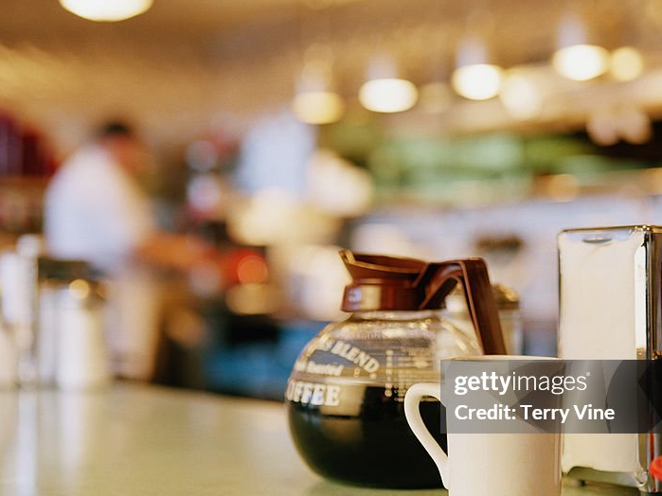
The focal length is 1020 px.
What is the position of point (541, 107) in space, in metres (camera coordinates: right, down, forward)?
(1.11, -0.74, 5.37)

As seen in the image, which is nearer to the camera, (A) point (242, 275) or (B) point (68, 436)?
(B) point (68, 436)

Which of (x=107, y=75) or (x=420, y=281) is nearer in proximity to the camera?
(x=420, y=281)

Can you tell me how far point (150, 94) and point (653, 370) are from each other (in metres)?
6.50

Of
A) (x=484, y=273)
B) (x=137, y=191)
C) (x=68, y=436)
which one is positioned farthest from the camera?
(x=137, y=191)

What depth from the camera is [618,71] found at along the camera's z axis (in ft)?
16.5

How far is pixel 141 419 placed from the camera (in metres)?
1.63

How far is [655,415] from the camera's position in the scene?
36.2 inches

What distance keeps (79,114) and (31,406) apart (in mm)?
5199

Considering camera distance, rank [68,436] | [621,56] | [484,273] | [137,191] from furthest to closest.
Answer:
[137,191] > [621,56] > [68,436] > [484,273]

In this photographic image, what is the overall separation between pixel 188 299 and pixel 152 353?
2.42 meters

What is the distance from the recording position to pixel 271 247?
6.85m

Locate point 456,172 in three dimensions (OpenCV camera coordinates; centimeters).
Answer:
(76, -45, 612)

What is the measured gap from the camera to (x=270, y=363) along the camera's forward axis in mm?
5922

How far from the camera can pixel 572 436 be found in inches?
39.2

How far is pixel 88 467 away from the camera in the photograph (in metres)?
1.16

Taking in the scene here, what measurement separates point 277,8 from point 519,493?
5.84 meters

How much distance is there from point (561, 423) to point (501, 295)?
36 centimetres

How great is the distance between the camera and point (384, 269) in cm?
102

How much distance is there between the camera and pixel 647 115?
5.03m

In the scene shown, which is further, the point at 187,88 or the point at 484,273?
the point at 187,88

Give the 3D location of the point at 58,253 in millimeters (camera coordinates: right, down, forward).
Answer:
(-1523, 30, 5719)

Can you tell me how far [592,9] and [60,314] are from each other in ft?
12.0
